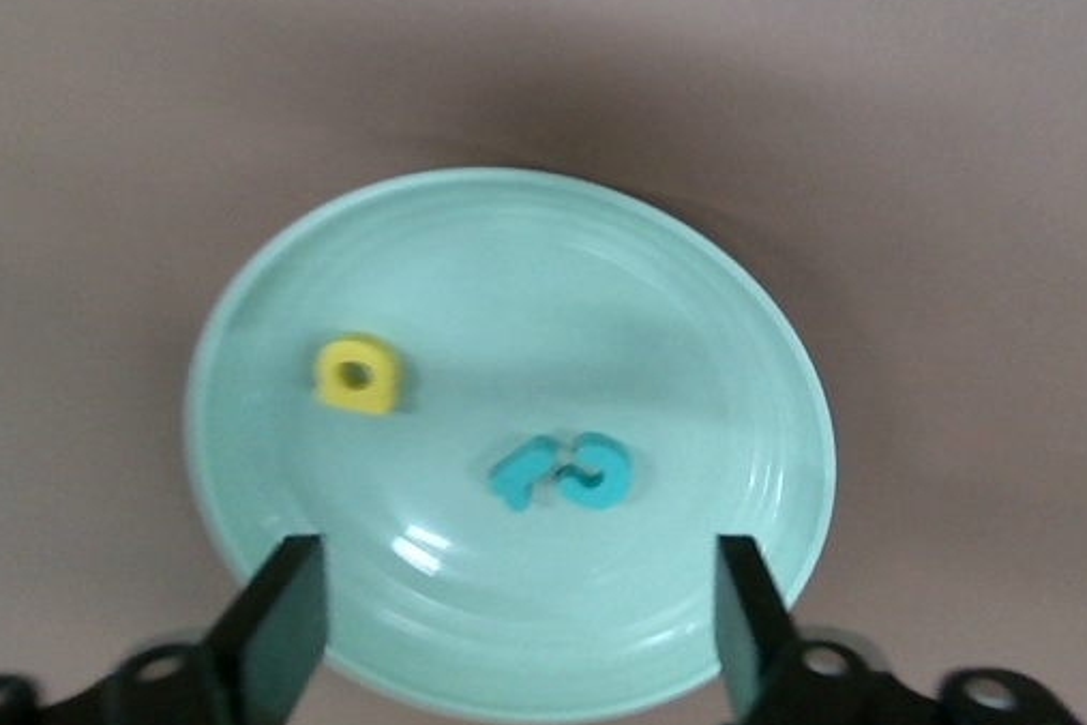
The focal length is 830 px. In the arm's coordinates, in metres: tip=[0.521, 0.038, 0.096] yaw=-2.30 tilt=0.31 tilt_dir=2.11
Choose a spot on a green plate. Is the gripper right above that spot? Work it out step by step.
Green plate: pixel (738, 350)
Spot straight below the gripper: (568, 328)
Offset right in the picture ≈ 0.051 m
Offset up in the picture ≈ -0.004 m
Picture right, in the arm's axes = (cos(yaw), sin(yaw)) = (cos(-2.30), sin(-2.30)) = (-0.666, -0.746)
Picture up, in the arm's axes = (-sin(yaw), cos(yaw)) = (0.746, -0.666)
Move = offset right × picture right + offset up × picture up = 0.051 × (-0.666, -0.746) + (-0.004) × (0.746, -0.666) = (-0.037, -0.035) m
Goal = tip + move = (0.521, 0.038) + (-0.037, -0.035) = (0.484, 0.003) m
Length of the move = √((-0.037)² + (-0.035)²) = 0.051 m
Lined up (within 0.02 m)? 0.051 ≥ 0.02, so no
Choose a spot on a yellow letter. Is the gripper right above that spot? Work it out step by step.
Yellow letter: pixel (356, 374)
Spot straight below the gripper: (568, 328)
Offset right in the picture ≈ -0.070 m
Offset up in the picture ≈ -0.017 m
Picture right, in the arm's axes = (cos(yaw), sin(yaw)) = (cos(-2.30), sin(-2.30)) = (-0.666, -0.746)
Picture up, in the arm's axes = (-sin(yaw), cos(yaw)) = (0.746, -0.666)
Move = offset right × picture right + offset up × picture up = -0.070 × (-0.666, -0.746) + (-0.017) × (0.746, -0.666) = (0.034, 0.064) m
Goal = tip + move = (0.521, 0.038) + (0.034, 0.064) = (0.555, 0.102) m
Length of the move = √(0.034² + 0.064²) = 0.072 m
Lined up (within 0.02 m)? 0.072 ≥ 0.02, so no
